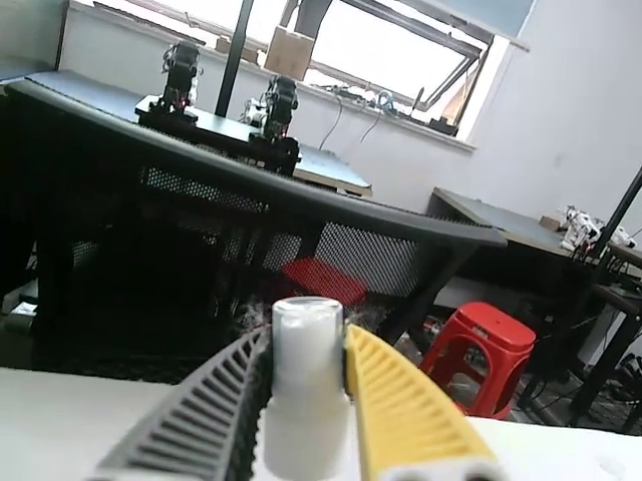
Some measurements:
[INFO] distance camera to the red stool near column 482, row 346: 1620 millimeters
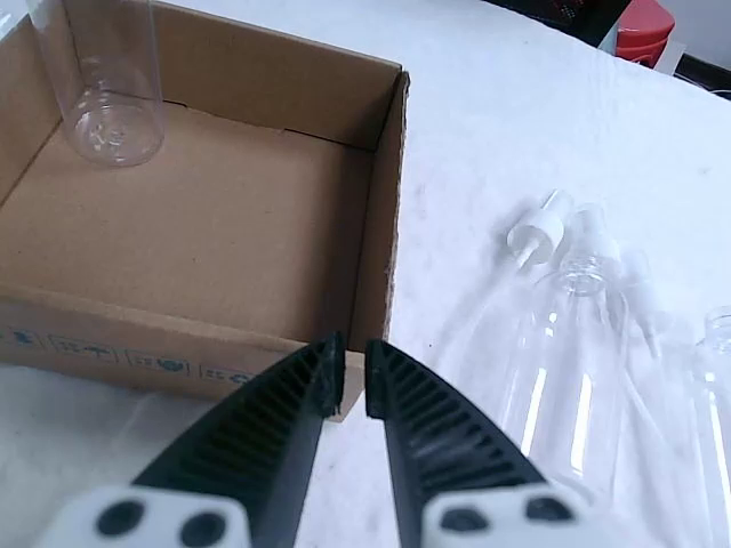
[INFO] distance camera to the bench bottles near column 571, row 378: 263 millimeters
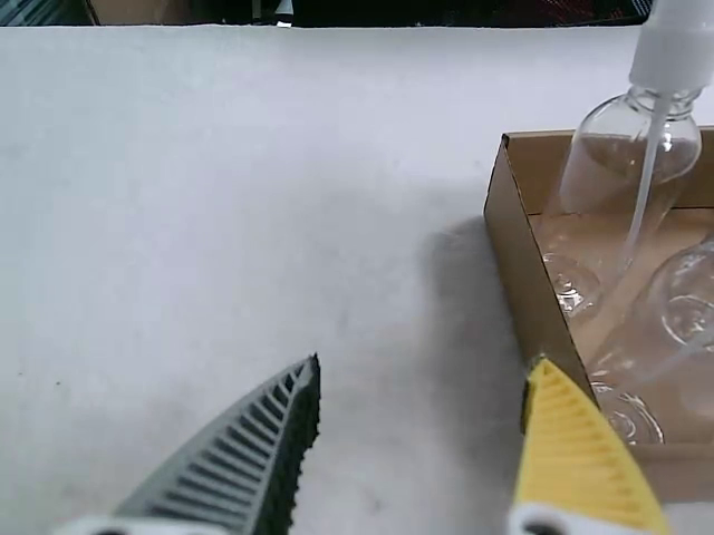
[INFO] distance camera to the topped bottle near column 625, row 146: 183 millimeters
